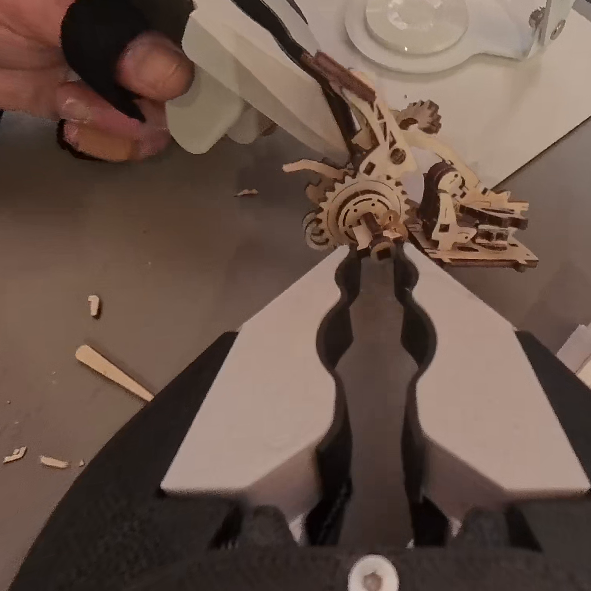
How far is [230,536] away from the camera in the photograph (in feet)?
0.209

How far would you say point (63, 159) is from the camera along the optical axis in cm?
26.0

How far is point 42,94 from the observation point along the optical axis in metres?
0.214

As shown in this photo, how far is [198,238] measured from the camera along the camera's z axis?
0.228m

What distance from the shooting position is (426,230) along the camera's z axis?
14.7cm

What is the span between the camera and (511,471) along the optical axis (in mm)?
61

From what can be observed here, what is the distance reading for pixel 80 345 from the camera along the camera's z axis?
219 mm

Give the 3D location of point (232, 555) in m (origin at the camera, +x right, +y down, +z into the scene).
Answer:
(-0.007, 0.031, 0.055)

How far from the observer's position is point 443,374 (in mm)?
79

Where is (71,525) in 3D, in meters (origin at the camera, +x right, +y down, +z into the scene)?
(-0.029, 0.031, 0.066)

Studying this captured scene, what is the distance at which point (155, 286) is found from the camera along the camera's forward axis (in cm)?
22.3
